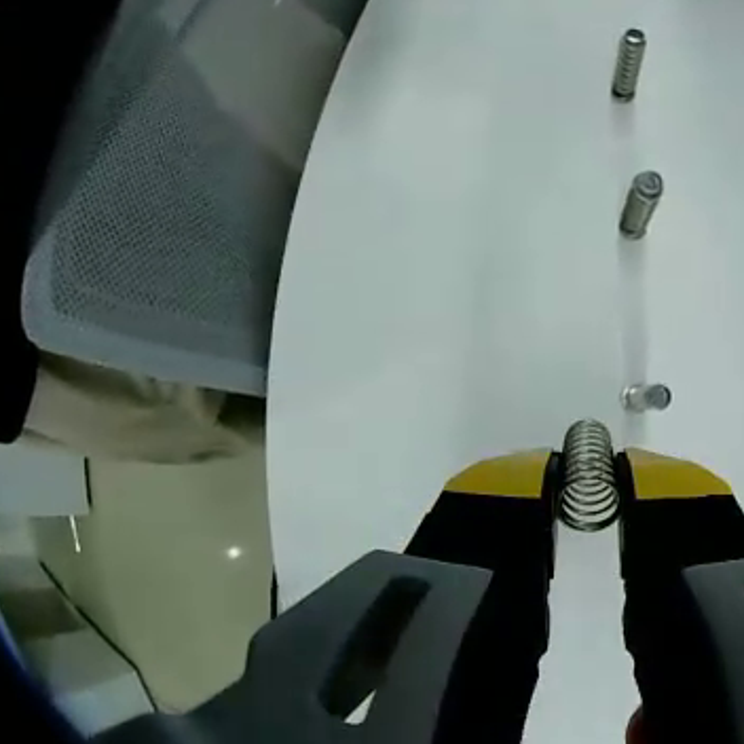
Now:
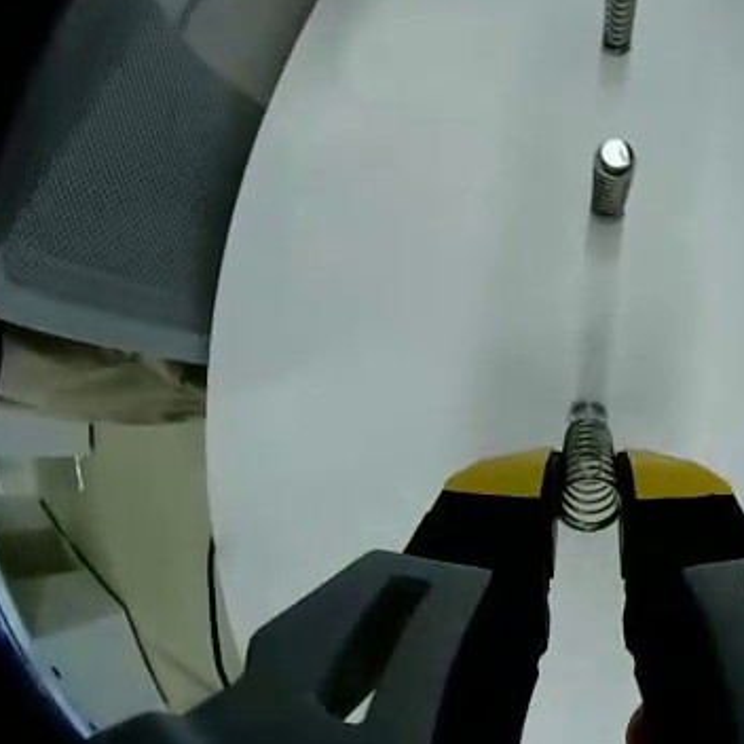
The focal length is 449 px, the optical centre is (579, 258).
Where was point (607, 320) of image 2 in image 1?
[641, 323]
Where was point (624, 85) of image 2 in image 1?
[632, 127]
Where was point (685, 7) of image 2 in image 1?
[676, 57]
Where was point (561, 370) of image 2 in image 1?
[606, 377]
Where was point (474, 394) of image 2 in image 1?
[533, 396]
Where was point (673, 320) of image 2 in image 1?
[694, 319]
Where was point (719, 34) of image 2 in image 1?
[706, 79]
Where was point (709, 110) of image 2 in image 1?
[704, 145]
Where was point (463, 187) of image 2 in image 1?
[507, 220]
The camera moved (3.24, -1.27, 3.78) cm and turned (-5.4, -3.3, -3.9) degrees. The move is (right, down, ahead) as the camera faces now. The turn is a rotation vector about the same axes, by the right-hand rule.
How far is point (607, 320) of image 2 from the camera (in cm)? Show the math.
Same point in image 1: (641, 323)
Lens distortion: small
Without the rotation = (641, 323) rotated by (5.4, 3.3, 3.9) degrees = (664, 286)
Parallax in x = 664 − 607 = 57 px
Pixels from centre = 664 − 579 = 85 px
Depth = (focal length × move right − pixels from centre × move ahead) / parallax = (449 × 3.24 − 85 × 3.78) / 57 = (1454.76 − 321.3) / 57 = 1133.46 / 57 = 19.9 cm
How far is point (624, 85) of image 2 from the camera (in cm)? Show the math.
Same point in image 1: (632, 127)
Lens distortion: too large to triangulate
Depth by eye ≈ 22.8 cm
